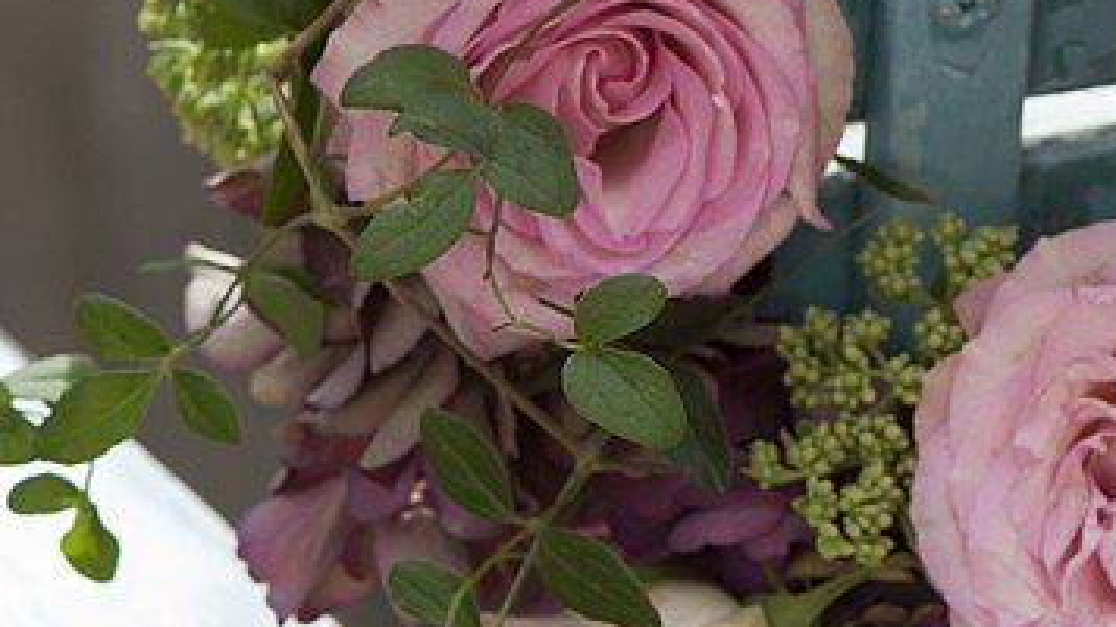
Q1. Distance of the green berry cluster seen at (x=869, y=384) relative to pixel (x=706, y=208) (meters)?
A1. Approximately 0.049 m

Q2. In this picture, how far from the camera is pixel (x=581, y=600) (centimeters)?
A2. Approximately 112.1 cm

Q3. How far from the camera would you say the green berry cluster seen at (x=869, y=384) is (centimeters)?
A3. Approximately 113.7 cm

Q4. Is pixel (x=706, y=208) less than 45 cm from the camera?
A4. No

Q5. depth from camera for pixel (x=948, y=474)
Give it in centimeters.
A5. Approximately 111.2 cm

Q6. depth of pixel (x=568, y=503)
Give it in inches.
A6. Approximately 44.7 in

